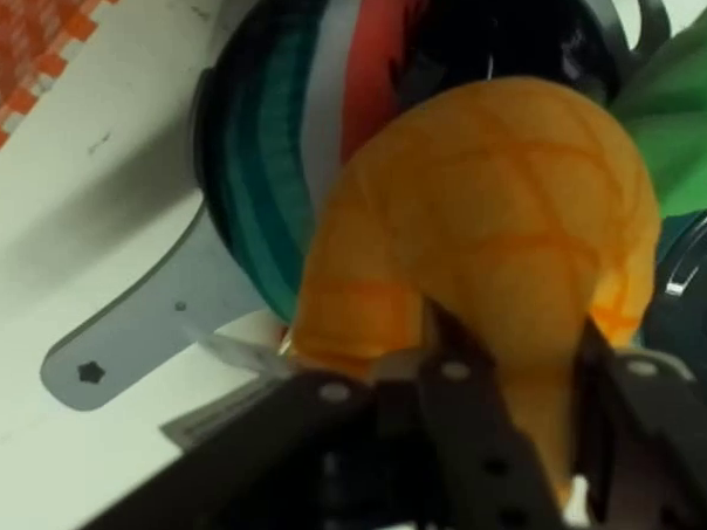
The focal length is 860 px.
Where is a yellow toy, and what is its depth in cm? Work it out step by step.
Location: (493, 219)
Edges: (334, 191), (638, 323)
Size in the image = sqrt((638 - 334)^2 + (323 - 191)^2) = 331 px
True size ≈ 6.3 cm
Depth = focal length * true size / size in the image = 860 * 6.3 / 331 = 16.4 cm
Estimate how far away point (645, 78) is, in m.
0.211
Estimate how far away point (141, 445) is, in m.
0.357
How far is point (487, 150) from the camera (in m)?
0.160
